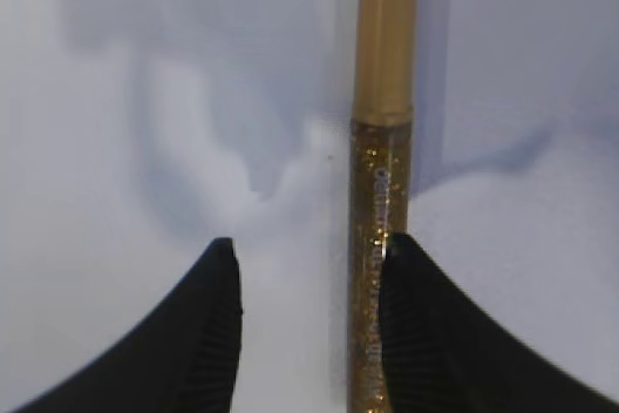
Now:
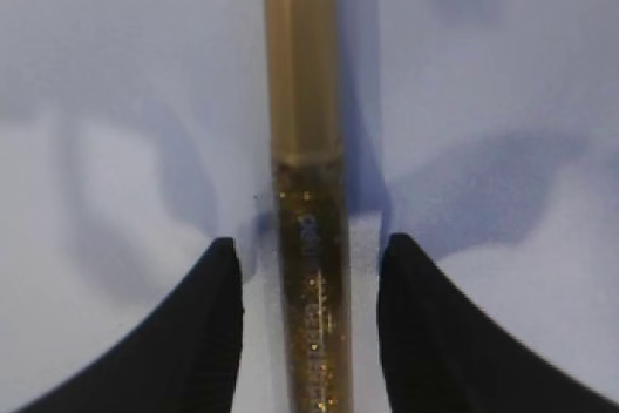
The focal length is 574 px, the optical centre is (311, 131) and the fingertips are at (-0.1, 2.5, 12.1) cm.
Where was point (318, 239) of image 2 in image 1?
[388, 191]
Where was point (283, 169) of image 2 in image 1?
[362, 127]
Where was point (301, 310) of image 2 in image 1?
[369, 252]
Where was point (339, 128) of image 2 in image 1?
[411, 98]
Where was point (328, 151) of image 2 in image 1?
[400, 116]
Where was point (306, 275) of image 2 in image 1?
[376, 221]
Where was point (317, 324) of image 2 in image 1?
[380, 261]
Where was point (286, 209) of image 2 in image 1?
[362, 162]
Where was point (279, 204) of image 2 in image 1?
[356, 159]
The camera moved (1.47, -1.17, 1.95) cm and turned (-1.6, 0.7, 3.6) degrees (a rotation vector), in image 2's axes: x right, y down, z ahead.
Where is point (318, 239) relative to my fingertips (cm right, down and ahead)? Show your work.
Match in image 1: (388, 191)
Lens distortion: small
Without the rotation = (388, 191) rotated by (1.6, -0.7, -3.6) degrees = (384, 170)
Parallax in y = 170 - 239 = -69 px
Pixels from centre = 170 - 131 = 39 px
Depth = (focal length × move down - pixels from centre × move ahead) / parallax = (574 × (-1.17) - 39 × 1.95) / (-69) = (-671.58 - 76.05) / (-69) = -747.63 / (-69) = 10.8 cm
Right of the camera = (x - centre x) × depth / focal length = (318 - 311) × 10.8 / 574 = 0.1 cm
Down from the camera = (y - centre y) × depth / focal length = (239 - 131) × 10.8 / 574 = 2.0 cm
From the fingertips = (right, down, depth) - fingertips = (0.1, 2.0, 10.8) - (-0.1, 2.5, 12.1) = (0.2, -0.5, -1.3) cm
Between the fingers? maybe
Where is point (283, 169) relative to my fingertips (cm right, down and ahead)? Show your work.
Match in image 1: (362, 127)
Lens distortion: small
Without the rotation = (362, 127) rotated by (1.6, -0.7, -3.6) degrees = (354, 108)
Parallax in x = 354 - 283 = 71 px
Pixels from centre = 354 - 311 = 43 px
Depth = (focal length × move right - pixels from centre × move ahead) / parallax = (574 × 1.47 - 43 × 1.95) / 71 = (843.78 - 83.85) / 71 = 759.93 / 71 = 10.7 cm
Right of the camera = (x - centre x) × depth / focal length = (283 - 311) × 10.7 / 574 = -0.5 cm
Down from the camera = (y - centre y) × depth / focal length = (169 - 131) × 10.7 / 574 = 0.7 cm
From the fingertips = (right, down, depth) - fingertips = (-0.5, 0.7, 10.7) - (-0.1, 2.5, 12.1) = (-0.4, -1.8, -1.4) cm
Between the fingers? no
